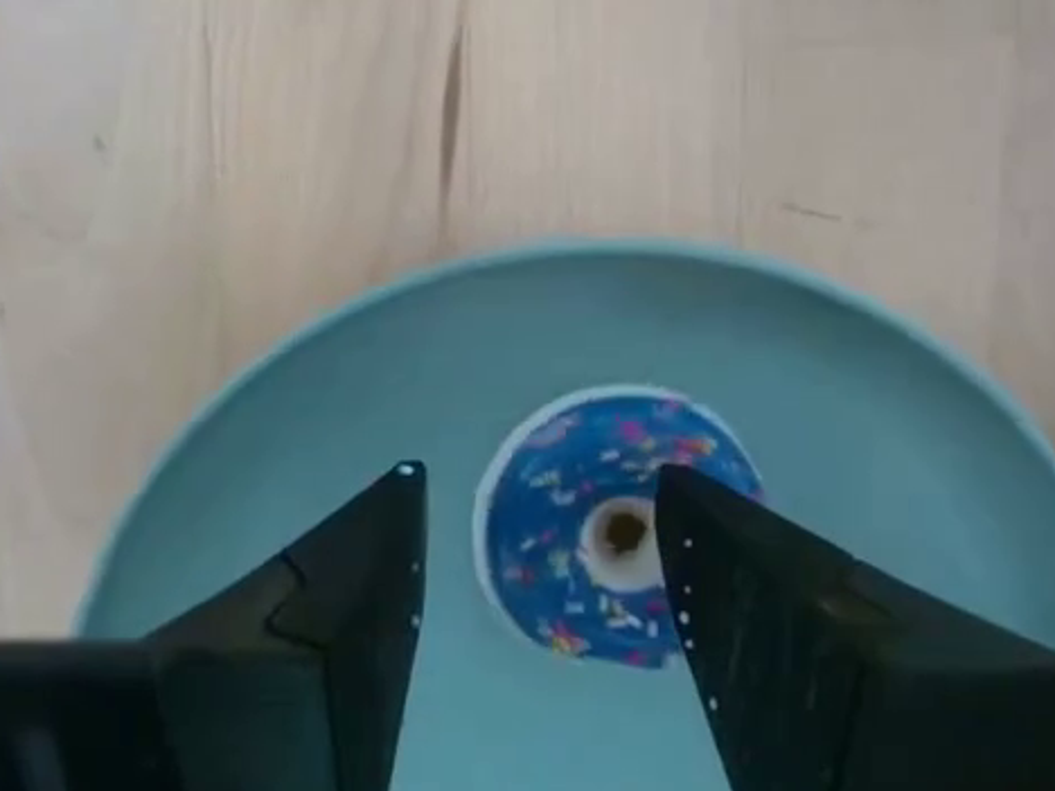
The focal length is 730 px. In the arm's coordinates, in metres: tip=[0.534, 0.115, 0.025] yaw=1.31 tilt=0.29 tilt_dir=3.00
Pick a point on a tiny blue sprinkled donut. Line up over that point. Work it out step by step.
Tiny blue sprinkled donut: at (612, 526)
Spot straight below the gripper: (540, 510)
Offset right in the image ≈ 0.011 m
Offset up in the image ≈ -0.003 m
Image right, in the arm's axes = (cos(yaw), sin(yaw)) = (cos(1.31), sin(1.31)) = (0.258, 0.966)
Image up, in the arm's axes = (-sin(yaw), cos(yaw)) = (-0.966, 0.258)
Move = offset right · image right + offset up · image up = 0.011 · (0.258, 0.966) + (-0.003) · (-0.966, 0.258) = (0.006, 0.010) m
New position = tip + move = (0.534, 0.115) + (0.006, 0.010) = (0.540, 0.125) m
Distance to move = √(0.006² + 0.010²) = 0.012 m
Lined up already (within 0.02 m)? 0.012 < 0.02, so yes
